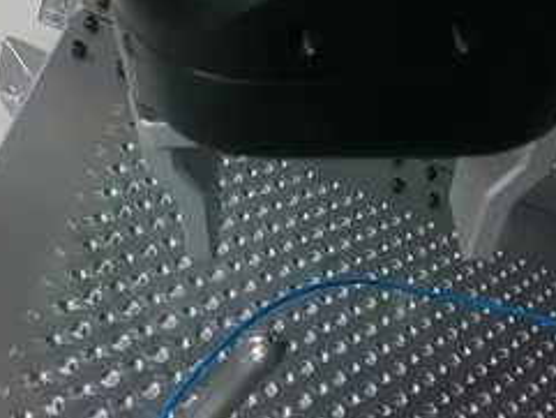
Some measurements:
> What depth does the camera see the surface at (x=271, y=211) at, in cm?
approximately 44.7 cm
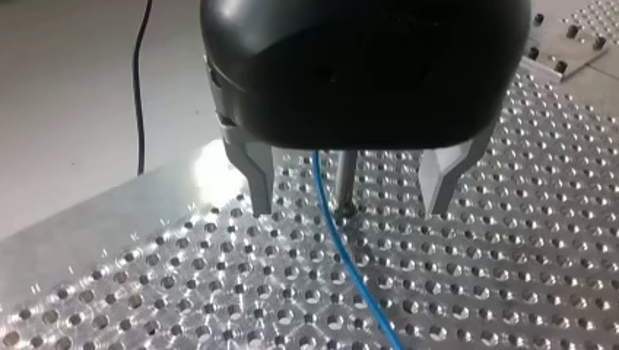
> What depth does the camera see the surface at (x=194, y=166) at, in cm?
approximately 32.9 cm
